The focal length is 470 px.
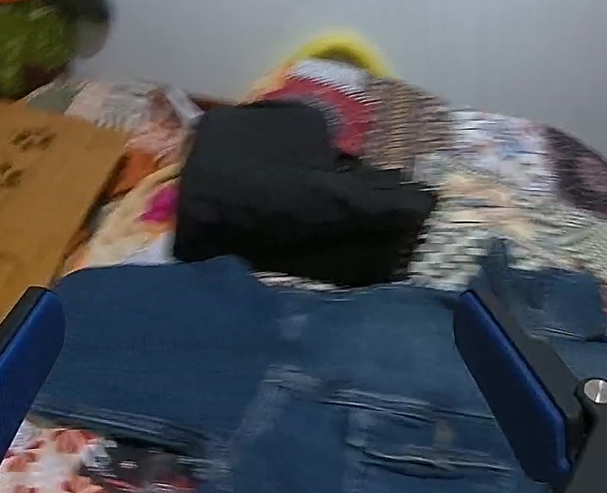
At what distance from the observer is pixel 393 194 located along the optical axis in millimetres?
435

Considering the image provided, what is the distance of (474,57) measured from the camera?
1.40 meters

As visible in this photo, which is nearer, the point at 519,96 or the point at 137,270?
the point at 137,270

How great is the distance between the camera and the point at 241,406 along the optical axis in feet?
0.99

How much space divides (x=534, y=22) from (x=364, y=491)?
5.033 ft

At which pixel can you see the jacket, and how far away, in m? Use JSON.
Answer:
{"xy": [334, 430], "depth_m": 0.303}

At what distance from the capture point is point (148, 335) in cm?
33.5

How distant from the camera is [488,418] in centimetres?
32.5

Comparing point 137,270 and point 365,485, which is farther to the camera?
point 137,270

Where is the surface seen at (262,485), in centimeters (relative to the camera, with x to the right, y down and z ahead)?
(-2.1, 14.8, 25.9)

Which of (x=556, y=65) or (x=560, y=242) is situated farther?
(x=556, y=65)

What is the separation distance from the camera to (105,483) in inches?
9.61

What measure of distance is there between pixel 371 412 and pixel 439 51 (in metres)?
1.38

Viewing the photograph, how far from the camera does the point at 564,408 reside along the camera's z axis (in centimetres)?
7.3

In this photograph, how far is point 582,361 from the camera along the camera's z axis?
407mm

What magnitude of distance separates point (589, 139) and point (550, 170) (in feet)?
3.36

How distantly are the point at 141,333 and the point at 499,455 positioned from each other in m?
0.28

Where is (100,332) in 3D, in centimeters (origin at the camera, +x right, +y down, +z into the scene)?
(-15.2, 7.1, 33.0)
